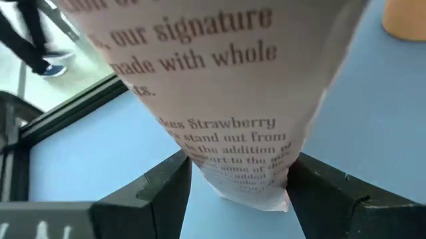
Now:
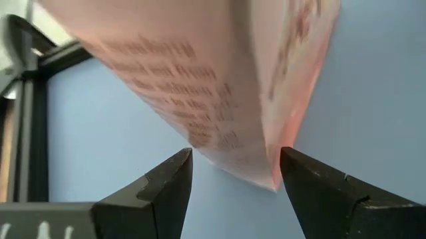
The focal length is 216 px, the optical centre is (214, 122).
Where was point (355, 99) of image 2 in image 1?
[322, 143]
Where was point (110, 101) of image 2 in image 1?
[90, 166]
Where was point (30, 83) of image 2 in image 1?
[11, 155]
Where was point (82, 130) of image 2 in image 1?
[64, 199]
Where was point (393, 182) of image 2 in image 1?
hidden
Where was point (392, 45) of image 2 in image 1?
[348, 86]
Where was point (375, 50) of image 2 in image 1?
[334, 92]
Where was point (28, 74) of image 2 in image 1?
[9, 148]
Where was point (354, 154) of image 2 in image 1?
hidden
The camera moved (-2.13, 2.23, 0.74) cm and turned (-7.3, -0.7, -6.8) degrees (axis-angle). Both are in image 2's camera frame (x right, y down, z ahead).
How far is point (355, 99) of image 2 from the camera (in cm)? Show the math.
Same point in image 1: (322, 143)
Lens distortion: small
With the camera's turn undone = (322, 143) rotated by (7.3, 0.7, 6.8) degrees = (323, 128)
Parallax in x = 323 - 355 = -32 px
Pixels from centre = 323 - 214 = 109 px
Depth = (focal length * move right - pixels from centre * move ahead) / parallax = (216 * (-2.13) - 109 * 0.74) / (-32) = (-460.08 - 80.66) / (-32) = -540.74 / (-32) = 16.9 cm
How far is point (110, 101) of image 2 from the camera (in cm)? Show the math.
Same point in image 1: (90, 166)
Lens distortion: small
With the camera's turn undone = (90, 166) rotated by (7.3, 0.7, 6.8) degrees = (92, 123)
Parallax in y = 123 - 101 = 22 px
Pixels from centre = 123 - 122 = 1 px
Depth = (focal length * move down - pixels from centre * move ahead) / parallax = (216 * 2.23 - 1 * 0.74) / 22 = (481.68 - 0.74) / 22 = 480.94 / 22 = 21.9 cm
